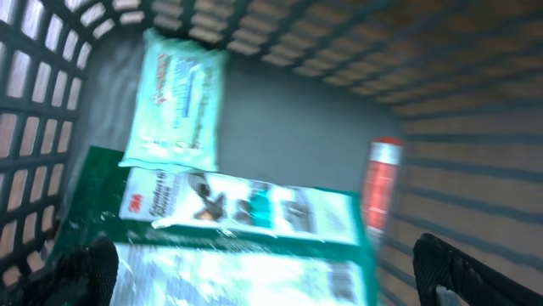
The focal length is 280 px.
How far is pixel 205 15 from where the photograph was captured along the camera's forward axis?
0.217 meters

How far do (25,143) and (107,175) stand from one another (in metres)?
0.068

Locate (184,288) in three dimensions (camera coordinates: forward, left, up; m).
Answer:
(0.214, 0.069, -0.106)

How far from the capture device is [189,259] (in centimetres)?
22.5

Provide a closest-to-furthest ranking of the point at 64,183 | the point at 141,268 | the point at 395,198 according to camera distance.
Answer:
1. the point at 141,268
2. the point at 64,183
3. the point at 395,198

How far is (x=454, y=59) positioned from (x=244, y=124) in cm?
19.4

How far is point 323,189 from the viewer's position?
32.4cm

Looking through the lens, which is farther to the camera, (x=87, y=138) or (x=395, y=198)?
(x=395, y=198)

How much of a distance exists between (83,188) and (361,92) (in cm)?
28.8

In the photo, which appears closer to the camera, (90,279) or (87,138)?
(90,279)

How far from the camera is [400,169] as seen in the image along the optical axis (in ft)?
1.135

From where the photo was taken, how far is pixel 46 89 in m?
0.183

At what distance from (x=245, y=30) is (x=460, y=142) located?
0.242 metres

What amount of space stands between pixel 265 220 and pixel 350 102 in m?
0.174

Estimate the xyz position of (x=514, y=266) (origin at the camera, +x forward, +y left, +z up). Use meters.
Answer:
(0.229, -0.203, -0.095)

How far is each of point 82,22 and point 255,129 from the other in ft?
0.561

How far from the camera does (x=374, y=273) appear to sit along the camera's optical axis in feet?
0.940

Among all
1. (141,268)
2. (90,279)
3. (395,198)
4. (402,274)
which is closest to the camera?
(90,279)

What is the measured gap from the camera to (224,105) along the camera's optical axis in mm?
286

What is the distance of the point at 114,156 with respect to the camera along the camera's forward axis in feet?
0.806

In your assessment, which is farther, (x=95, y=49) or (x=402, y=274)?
(x=402, y=274)

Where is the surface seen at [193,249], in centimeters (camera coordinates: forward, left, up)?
(23.0, 6.6, -8.0)

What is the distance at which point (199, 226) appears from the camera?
0.239 metres
